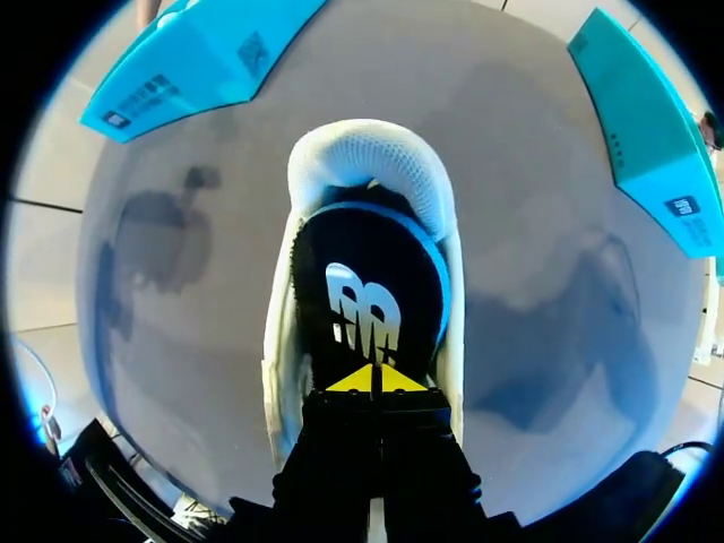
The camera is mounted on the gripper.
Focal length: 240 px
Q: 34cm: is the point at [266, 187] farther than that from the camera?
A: No
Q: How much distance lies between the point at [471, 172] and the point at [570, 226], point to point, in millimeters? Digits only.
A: 107
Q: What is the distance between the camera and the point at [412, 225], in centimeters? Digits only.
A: 6.1
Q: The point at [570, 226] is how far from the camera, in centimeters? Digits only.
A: 15.9
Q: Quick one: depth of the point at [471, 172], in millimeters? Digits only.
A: 162
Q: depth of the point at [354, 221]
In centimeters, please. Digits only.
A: 6.4
